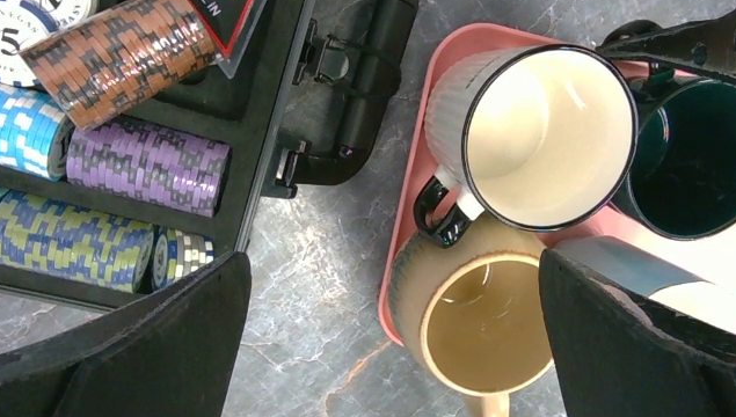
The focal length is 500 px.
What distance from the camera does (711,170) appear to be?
28.6 cm

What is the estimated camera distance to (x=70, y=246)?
0.250 meters

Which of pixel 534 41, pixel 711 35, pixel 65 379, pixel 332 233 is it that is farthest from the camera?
pixel 332 233

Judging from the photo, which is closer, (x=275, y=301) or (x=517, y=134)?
(x=517, y=134)

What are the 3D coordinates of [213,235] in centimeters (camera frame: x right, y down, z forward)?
(-8.2, 1.4, 27.3)

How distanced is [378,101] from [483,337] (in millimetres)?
156

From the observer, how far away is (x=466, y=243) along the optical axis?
0.851 ft

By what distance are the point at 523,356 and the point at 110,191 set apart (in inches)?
9.27

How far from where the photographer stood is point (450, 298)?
339mm

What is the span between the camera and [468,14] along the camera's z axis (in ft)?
0.997

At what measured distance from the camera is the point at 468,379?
277 millimetres

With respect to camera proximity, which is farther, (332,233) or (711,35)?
(332,233)

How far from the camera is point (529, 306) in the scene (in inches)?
11.60

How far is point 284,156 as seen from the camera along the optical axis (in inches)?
10.74

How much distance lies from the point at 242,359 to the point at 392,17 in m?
0.244

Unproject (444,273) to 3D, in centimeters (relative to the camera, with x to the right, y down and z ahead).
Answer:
(3.9, 3.3, 25.3)

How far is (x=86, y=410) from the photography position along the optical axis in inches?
2.84

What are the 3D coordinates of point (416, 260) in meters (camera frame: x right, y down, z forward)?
(0.027, 0.028, 0.272)

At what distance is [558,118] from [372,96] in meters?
0.105

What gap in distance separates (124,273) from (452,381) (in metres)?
0.178

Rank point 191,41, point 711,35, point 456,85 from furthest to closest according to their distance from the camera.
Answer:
1. point 456,85
2. point 191,41
3. point 711,35

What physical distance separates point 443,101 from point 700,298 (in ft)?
0.539
